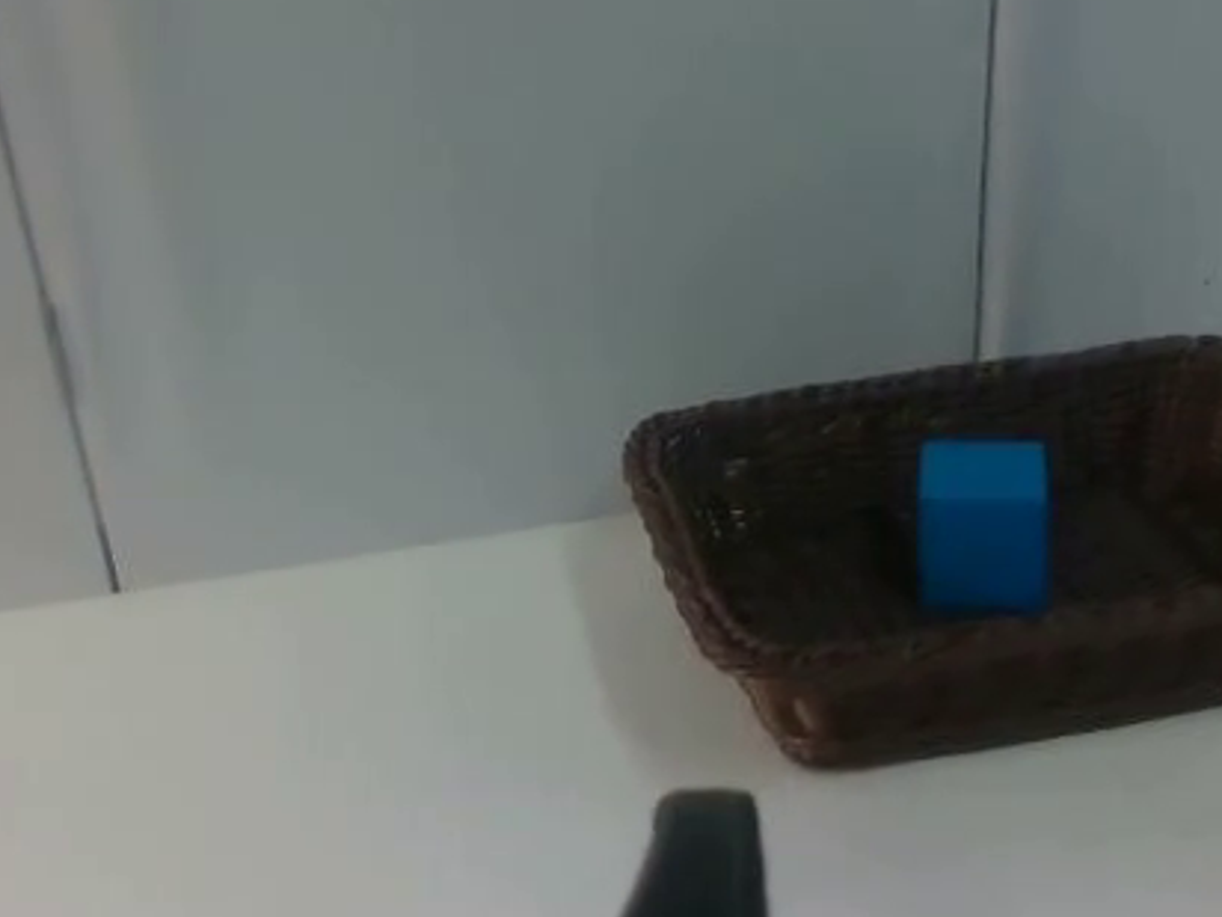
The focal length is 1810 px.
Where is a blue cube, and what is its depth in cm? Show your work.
Position in the image: (986, 523)
Opposite edges: (917, 526), (1051, 526)
Size in pixels = 1051 - 917 = 134 px
Actual size ≈ 5.1 cm
Distance = focal length × actual size / size in pixels = 1810 × 5.1 / 134 = 68.9 cm
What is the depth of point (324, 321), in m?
0.755
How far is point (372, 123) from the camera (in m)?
0.716
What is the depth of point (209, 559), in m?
0.799
